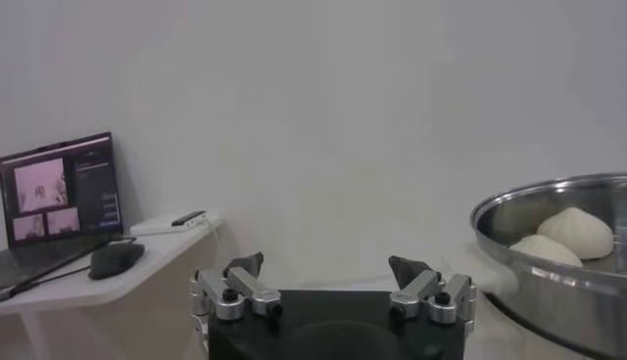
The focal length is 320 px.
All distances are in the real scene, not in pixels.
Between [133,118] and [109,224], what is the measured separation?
10.58 inches

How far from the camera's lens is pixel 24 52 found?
0.82m

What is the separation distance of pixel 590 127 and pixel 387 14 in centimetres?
43.4

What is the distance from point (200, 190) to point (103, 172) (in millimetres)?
256

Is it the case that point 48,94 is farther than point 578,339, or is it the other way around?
point 48,94

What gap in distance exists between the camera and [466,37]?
618 millimetres

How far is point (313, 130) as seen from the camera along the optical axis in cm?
70.7

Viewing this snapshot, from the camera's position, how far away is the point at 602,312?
23.1 centimetres

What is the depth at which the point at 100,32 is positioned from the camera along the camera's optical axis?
769 mm

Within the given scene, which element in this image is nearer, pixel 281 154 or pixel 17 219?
pixel 281 154

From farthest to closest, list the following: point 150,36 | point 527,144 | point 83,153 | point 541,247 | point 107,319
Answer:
point 107,319 > point 83,153 > point 150,36 > point 527,144 > point 541,247

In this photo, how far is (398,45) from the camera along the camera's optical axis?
64.7 centimetres

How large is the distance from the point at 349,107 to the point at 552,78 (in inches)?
14.96

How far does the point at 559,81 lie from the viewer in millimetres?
588

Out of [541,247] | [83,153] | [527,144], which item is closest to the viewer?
[541,247]

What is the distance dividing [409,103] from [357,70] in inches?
5.05

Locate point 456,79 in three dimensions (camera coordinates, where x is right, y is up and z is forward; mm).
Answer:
(280, 202, 635)

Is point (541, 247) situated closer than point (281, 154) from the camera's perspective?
Yes

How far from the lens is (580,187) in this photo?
0.42m

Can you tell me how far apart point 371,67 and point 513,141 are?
0.32 m

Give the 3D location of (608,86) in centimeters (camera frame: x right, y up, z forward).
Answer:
(51.9, 16.7, 56.3)

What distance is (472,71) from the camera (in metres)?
0.63

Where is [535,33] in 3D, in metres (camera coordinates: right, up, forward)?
(0.405, 0.271, 0.586)
